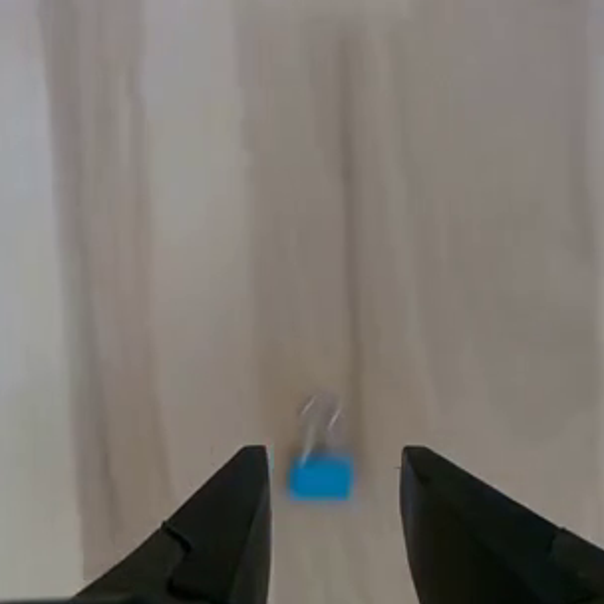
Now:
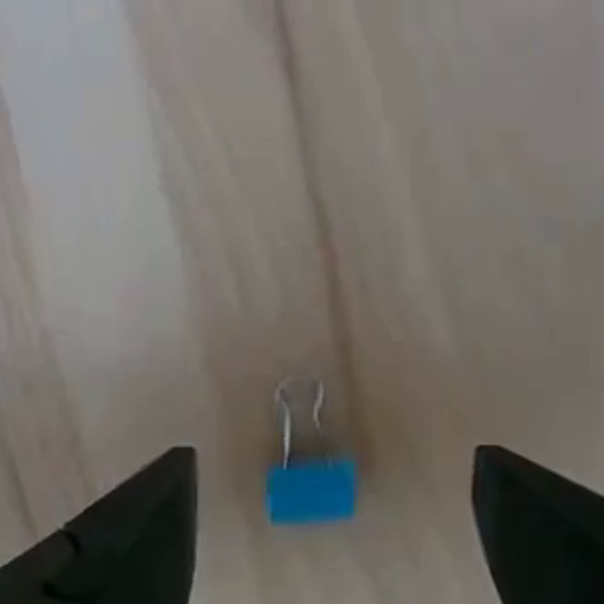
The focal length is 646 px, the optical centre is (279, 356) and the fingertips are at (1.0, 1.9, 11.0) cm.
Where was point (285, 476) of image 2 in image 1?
[304, 472]
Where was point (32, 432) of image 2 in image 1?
[125, 420]
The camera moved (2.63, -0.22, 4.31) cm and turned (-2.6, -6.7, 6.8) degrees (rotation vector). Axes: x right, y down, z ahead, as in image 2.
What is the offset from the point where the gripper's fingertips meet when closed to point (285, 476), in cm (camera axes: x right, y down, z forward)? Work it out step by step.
Same point in image 1: (304, 472)
Lens distortion: small
Without the rotation = (304, 472) rotated by (2.6, 6.7, -6.8) degrees = (392, 435)
Disparity in x = 392 - 285 = 107 px
Pixels from centre = 392 - 279 = 113 px
Depth = (focal length * move right - pixels from centre * move ahead) / disparity = (646 * 2.63 - 113 * 4.31) / 107 = (1698.98 - 487.03) / 107 = 1211.95 / 107 = 11.3 cm
Right of the camera = (x - centre x) * depth / focal length = (285 - 279) * 11.3 / 646 = 0.1 cm
Down from the camera = (y - centre y) * depth / focal length = (476 - 356) * 11.3 / 646 = 2.1 cm
Offset = (right, down, depth) - fingertips = (0.1, 2.1, 11.3) - (1.0, 1.9, 11.0) = (-0.9, 0.2, 0.3) cm
Between the fingers? yes
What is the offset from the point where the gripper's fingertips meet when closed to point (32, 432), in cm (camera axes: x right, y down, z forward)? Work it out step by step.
Same point in image 1: (125, 420)
Lens distortion: small
Without the rotation = (125, 420) rotated by (2.6, 6.7, -6.8) degrees = (210, 402)
Disparity in x = 210 - 32 = 178 px
Pixels from centre = 210 - 279 = -69 px
Depth = (focal length * move right - pixels from centre * move ahead) / disparity = (646 * 2.63 - (-69) * 4.31) / 178 = (1698.98 - (-297.39)) / 178 = 1996.37 / 178 = 11.2 cm
Right of the camera = (x - centre x) * depth / focal length = (32 - 279) * 11.2 / 646 = -4.3 cm
Down from the camera = (y - centre y) * depth / focal length = (432 - 356) * 11.2 / 646 = 1.3 cm
Offset = (right, down, depth) - fingertips = (-4.3, 1.3, 11.2) - (1.0, 1.9, 11.0) = (-5.3, -0.6, 0.2) cm
Between the fingers? no
